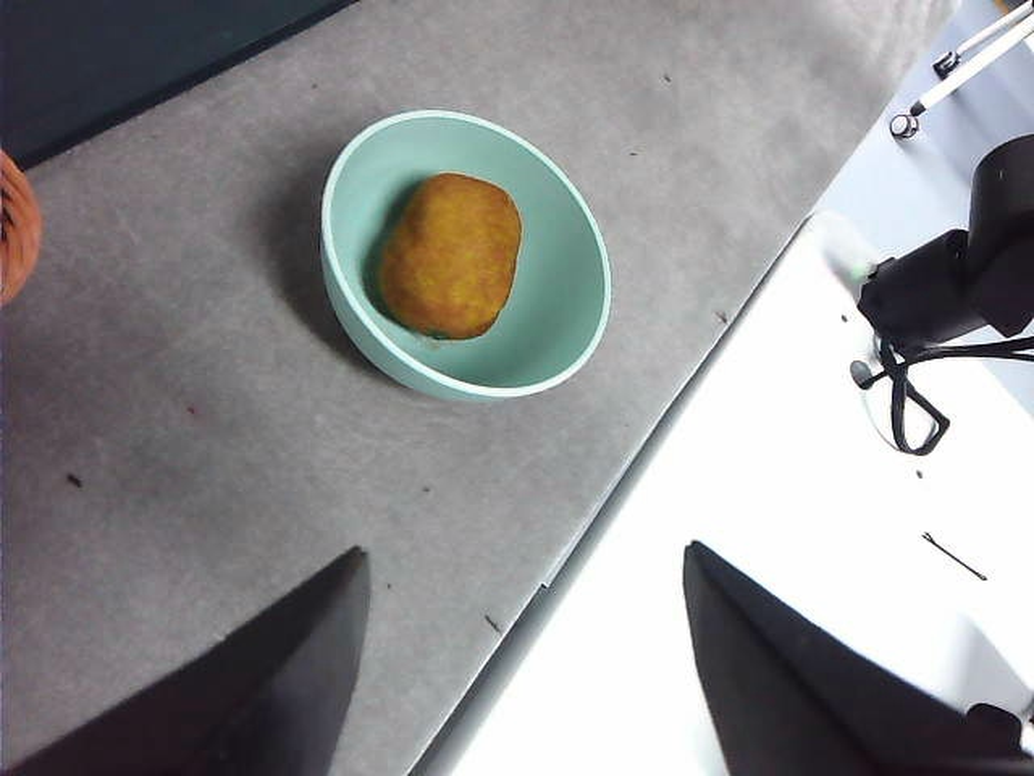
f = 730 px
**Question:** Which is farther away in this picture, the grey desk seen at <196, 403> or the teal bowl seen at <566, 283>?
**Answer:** That's the teal bowl.

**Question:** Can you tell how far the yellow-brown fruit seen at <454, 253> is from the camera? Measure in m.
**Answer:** 0.286 metres or so.

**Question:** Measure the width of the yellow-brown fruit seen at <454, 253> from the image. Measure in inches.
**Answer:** I'd say 2.1 inches.

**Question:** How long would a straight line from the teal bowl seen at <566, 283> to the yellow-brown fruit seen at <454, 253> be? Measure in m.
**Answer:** My estimate is 0.059 metres.

